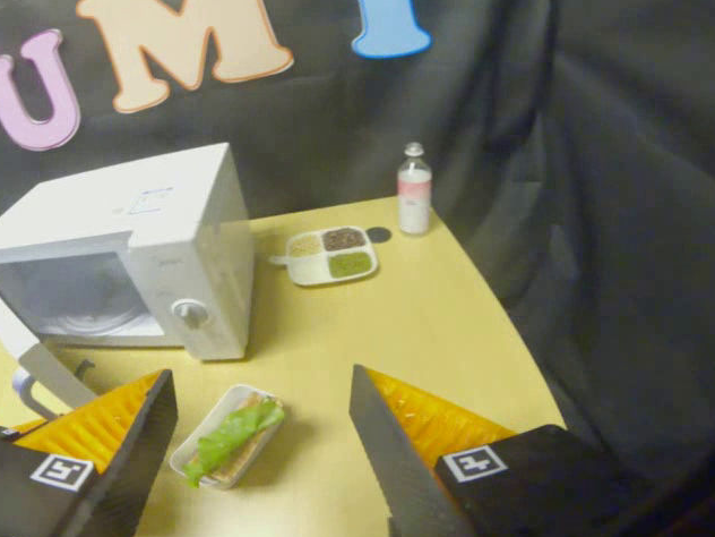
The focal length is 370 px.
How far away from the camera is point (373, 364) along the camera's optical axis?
488 mm

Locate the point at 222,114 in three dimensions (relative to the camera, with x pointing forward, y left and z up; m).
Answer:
(0.610, 0.251, 0.339)

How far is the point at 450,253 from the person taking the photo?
2.199 ft

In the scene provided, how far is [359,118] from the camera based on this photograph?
69.0cm

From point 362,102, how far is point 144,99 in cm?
44.3

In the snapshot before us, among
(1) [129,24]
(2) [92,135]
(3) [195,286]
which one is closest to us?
(3) [195,286]

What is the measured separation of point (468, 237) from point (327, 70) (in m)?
0.620

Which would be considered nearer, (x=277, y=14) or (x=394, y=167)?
(x=277, y=14)

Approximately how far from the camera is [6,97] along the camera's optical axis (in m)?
0.419

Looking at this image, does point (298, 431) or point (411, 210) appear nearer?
point (298, 431)

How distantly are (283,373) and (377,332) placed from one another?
15.1cm

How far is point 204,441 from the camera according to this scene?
0.882ft

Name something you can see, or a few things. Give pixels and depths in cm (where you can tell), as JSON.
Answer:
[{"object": "lettuce sandwich", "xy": [233, 437], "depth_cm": 27.7}, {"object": "table", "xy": [438, 341], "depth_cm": 51.1}, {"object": "microwave", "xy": [121, 263]}]

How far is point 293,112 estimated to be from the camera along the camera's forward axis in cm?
64.6

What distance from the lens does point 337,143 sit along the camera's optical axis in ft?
2.357

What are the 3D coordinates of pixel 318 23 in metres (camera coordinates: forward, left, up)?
(0.526, 0.038, 0.506)

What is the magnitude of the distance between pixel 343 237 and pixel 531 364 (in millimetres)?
444

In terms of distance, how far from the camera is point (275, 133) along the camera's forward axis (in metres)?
0.668
